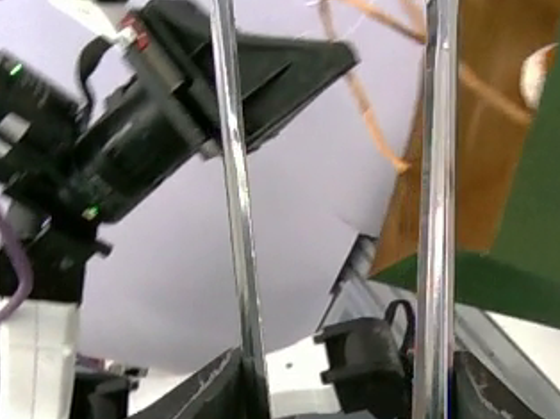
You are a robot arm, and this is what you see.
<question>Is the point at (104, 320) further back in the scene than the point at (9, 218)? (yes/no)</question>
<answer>Yes</answer>
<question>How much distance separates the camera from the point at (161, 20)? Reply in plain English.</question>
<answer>From the viewpoint of this photo, the point at (161, 20) is 0.432 m away.</answer>
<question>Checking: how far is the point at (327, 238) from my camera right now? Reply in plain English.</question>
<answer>The estimated depth of the point at (327, 238) from the camera is 0.961 m.</answer>
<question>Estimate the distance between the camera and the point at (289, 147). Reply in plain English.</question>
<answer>The range from the camera to the point at (289, 147) is 0.893 m.</answer>
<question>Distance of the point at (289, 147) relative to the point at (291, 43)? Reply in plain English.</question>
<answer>A straight line from the point at (291, 43) to the point at (289, 147) would be 0.470 m long.</answer>
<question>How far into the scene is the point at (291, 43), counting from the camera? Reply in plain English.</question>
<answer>The estimated depth of the point at (291, 43) from the camera is 0.423 m.</answer>
